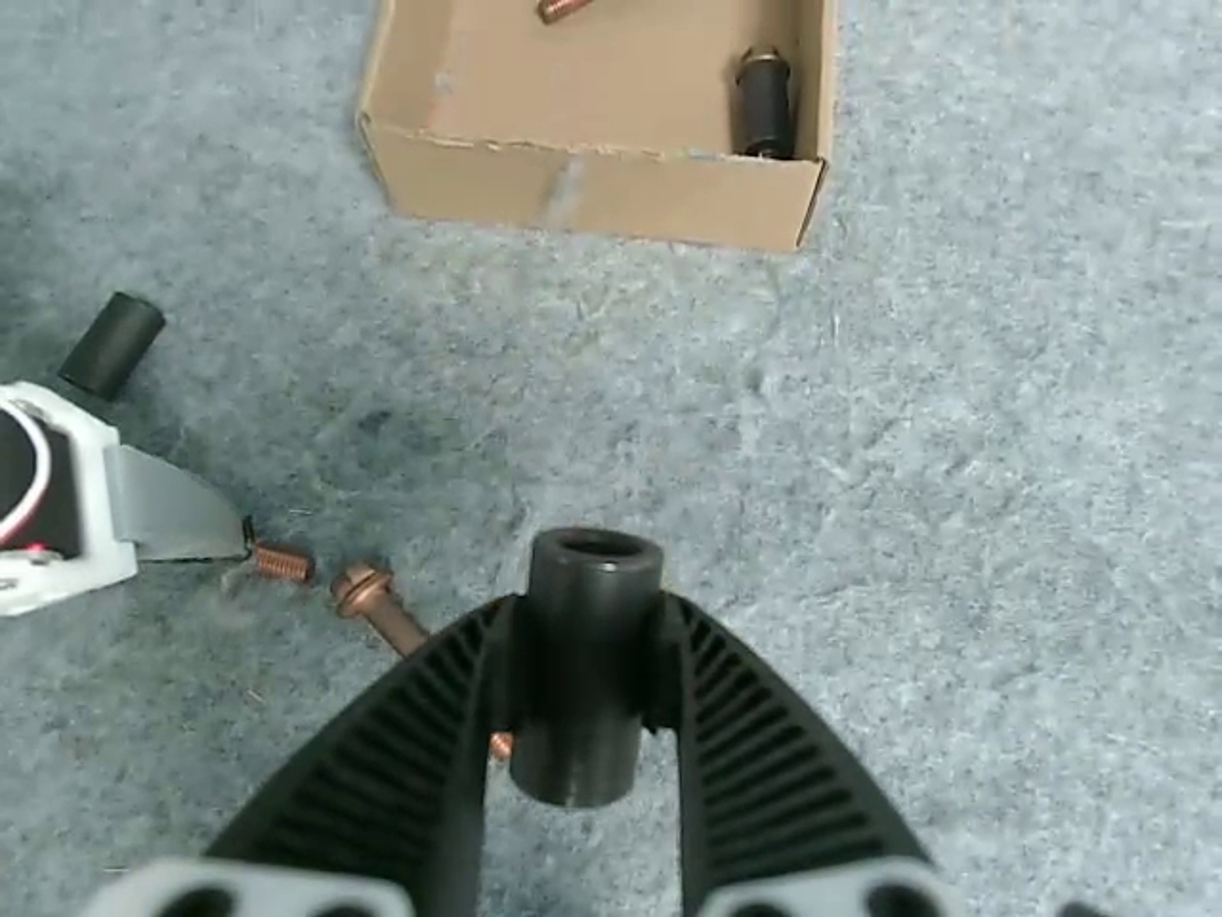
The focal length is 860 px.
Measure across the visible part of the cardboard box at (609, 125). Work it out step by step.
Real span: about 14.9 cm
Edge pixels: (359, 125), (831, 125)
Apparent span = 831 - 359 = 472 px
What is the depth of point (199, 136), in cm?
33.0
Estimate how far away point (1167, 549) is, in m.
0.278
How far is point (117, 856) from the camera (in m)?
0.249
